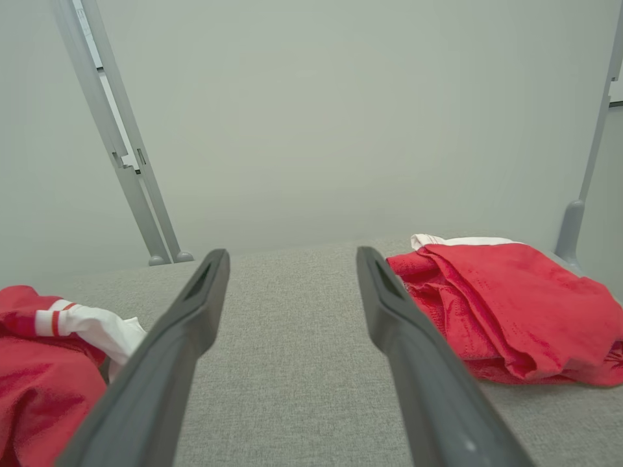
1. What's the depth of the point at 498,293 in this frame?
about 10.2 inches
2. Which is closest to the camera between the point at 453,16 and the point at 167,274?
the point at 167,274
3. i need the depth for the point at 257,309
about 13.4 inches
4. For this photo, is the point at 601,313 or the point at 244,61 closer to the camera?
the point at 601,313
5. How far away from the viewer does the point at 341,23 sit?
about 23.3 inches
